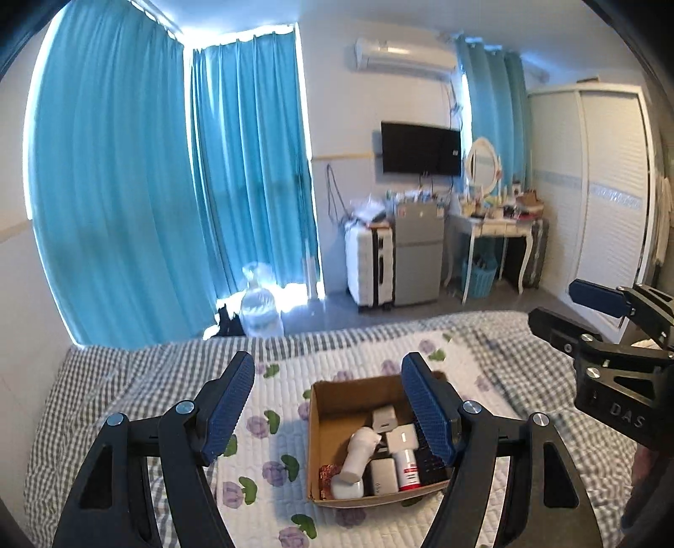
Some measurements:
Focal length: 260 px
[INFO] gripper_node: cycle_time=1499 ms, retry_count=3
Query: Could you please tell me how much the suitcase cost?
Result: I'm sorry, but the photo doesn't show what the suitcase cost.
Query: Give me the depth of the white suitcase at (371, 261). (Unit: cm)
Result: 178 centimeters
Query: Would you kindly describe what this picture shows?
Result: It shows a bedroom with blue curtains, a wall-mounted television, a wardrobe and a bed, with black gripper jaws in the foreground around a cardboard box of small items.
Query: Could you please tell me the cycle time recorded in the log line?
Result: 1499 ms
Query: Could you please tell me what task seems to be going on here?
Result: A gripper appears to be positioned to handle items in an open box on a bed.
